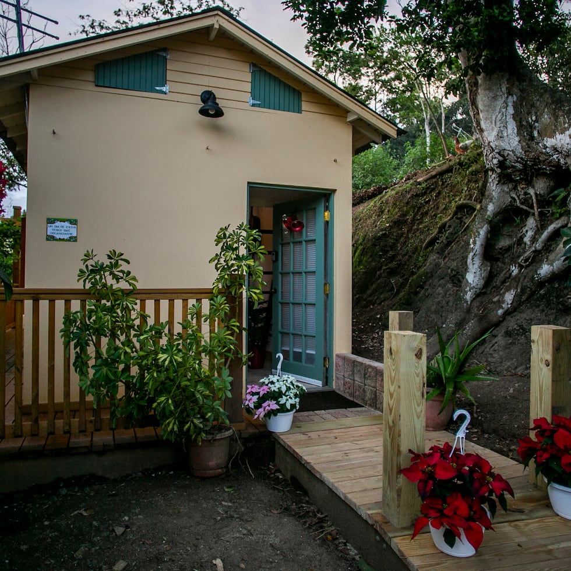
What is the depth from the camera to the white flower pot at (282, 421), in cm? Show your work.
Edge pixels: (265, 422), (293, 418)
True size parallel to the image plane ≈ 21.1 cm
Apparent size = √((293 − 265)² + (422 − 418)²) = 28 px
Focal length ≈ 460 px
Depth = focal length × true size ÷ apparent size = 460 × 21.1 ÷ 28 = 346.6 cm
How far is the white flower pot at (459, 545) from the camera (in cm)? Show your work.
Edge pixels: (429, 525), (474, 554)
True size parallel to the image plane ≈ 21.4 cm
Apparent size = √((474 − 429)² + (554 − 525)²) = 54 px
Depth = focal length × true size ÷ apparent size = 460 × 21.4 ÷ 54 = 182.3 cm
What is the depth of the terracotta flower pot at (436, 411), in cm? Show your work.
Edge pixels: (439, 394), (439, 430)
True size parallel to the image plane ≈ 27.6 cm
Apparent size = 430 − 394 = 36 px
Depth = focal length × true size ÷ apparent size = 460 × 27.6 ÷ 36 = 352.7 cm
